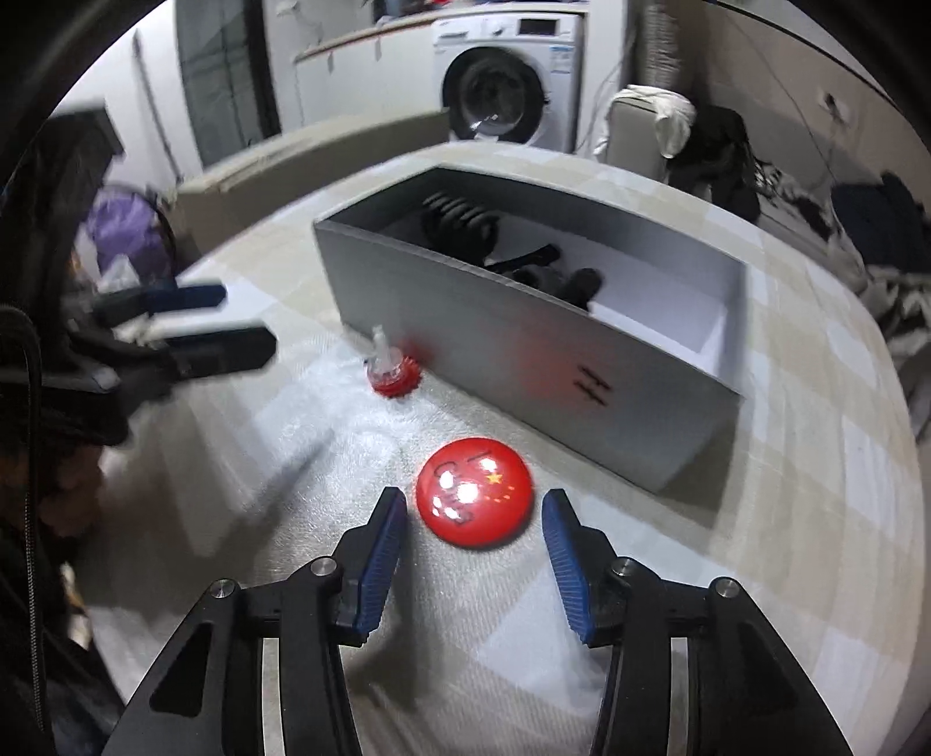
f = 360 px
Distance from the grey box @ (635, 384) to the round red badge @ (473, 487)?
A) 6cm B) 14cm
A)
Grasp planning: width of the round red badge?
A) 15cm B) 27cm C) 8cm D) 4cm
D)
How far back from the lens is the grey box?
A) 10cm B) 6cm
A)
